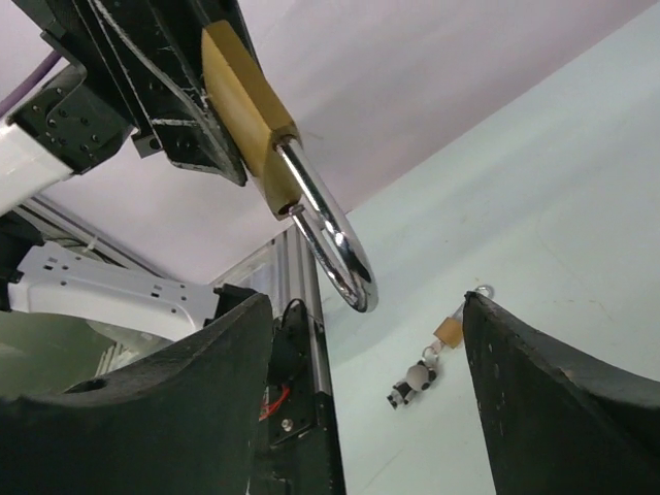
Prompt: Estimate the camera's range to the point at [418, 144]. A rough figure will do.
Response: 0.76 m.

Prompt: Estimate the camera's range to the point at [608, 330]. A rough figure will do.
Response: 0.38 m.

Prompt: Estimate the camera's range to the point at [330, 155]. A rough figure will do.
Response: 0.76 m.

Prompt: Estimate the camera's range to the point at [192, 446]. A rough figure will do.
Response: 0.08 m.

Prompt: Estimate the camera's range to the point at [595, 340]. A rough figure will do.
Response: 0.38 m.

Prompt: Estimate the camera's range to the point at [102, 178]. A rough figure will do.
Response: 0.75 m.

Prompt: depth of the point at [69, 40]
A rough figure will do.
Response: 0.29 m.

